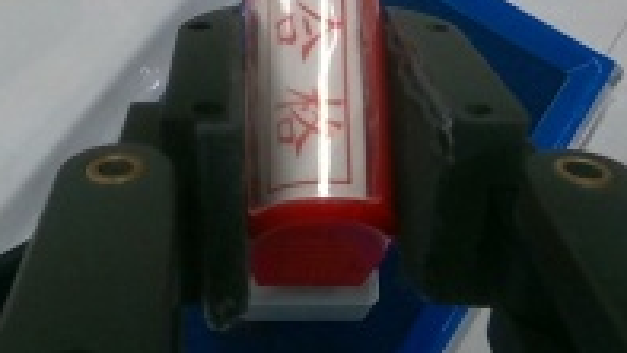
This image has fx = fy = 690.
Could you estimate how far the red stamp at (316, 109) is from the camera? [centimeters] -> 9.7 cm.
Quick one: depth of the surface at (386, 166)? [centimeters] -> 9.9 cm.
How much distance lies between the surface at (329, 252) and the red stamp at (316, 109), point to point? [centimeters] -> 2.1 cm.
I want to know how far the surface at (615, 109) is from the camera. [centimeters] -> 18.0 cm.
